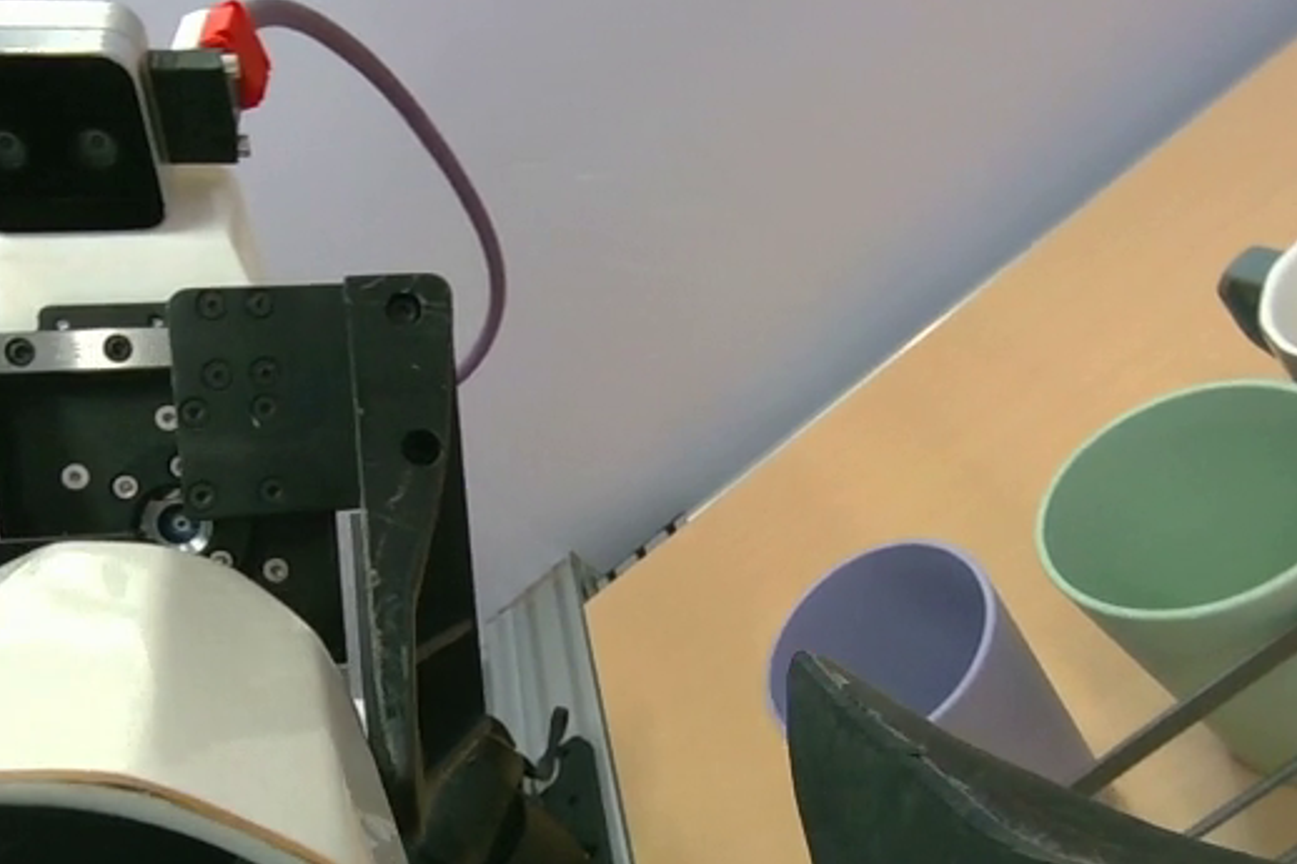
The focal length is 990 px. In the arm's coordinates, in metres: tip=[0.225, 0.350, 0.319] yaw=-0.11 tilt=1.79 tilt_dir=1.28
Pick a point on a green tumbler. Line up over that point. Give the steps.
Green tumbler: at (1193, 529)
Going straight down, the gripper lands: below the image
Error right in the image ≈ 0.114 m
Error up in the image ≈ 0.160 m
Image right, in the arm's axes = (cos(yaw), sin(yaw)) = (cos(-0.11), sin(-0.11)) = (0.994, -0.110)
Image up, in the arm's axes = (-sin(yaw), cos(yaw)) = (0.110, 0.994)
Move = error right × image right + error up × image up = 0.114 × (0.994, -0.110) + 0.160 × (0.110, 0.994) = (0.131, 0.147) m
New position = tip + move = (0.225, 0.350) + (0.131, 0.147) = (0.356, 0.497) m
Distance to move = √(0.131² + 0.147²) = 0.197 m
Lined up before the move (within 0.02 m)? 0.197 ≥ 0.02, so no
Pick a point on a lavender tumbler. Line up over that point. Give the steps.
Lavender tumbler: at (910, 612)
Going straight down, the gripper lands: below the image
Error right in the image ≈ 0.022 m
Error up in the image ≈ 0.183 m
Image right, in the arm's axes = (cos(yaw), sin(yaw)) = (cos(-0.11), sin(-0.11)) = (0.994, -0.110)
Image up, in the arm's axes = (-sin(yaw), cos(yaw)) = (0.110, 0.994)
Move = error right × image right + error up × image up = 0.022 × (0.994, -0.110) + 0.183 × (0.110, 0.994) = (0.042, 0.179) m
New position = tip + move = (0.225, 0.350) + (0.042, 0.179) = (0.267, 0.529) m
Distance to move = √(0.042² + 0.179²) = 0.184 m
Lined up before the move (within 0.02 m)? 0.184 ≥ 0.02, so no
